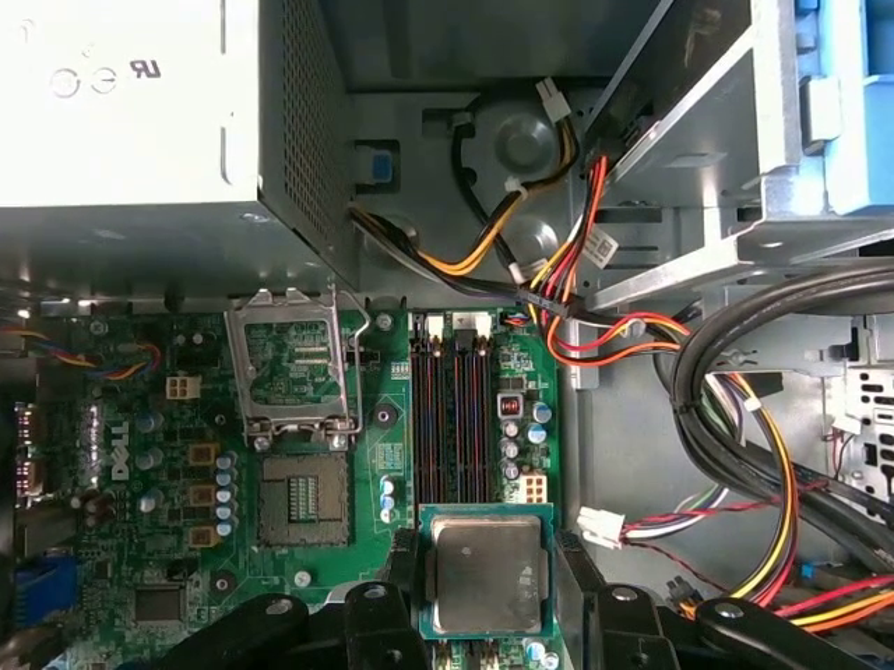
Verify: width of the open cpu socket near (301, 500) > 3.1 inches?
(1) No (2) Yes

(1)

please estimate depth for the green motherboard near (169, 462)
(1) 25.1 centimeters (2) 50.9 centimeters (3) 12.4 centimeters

(1)

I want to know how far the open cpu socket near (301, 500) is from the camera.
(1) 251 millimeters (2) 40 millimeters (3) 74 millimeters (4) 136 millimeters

(1)

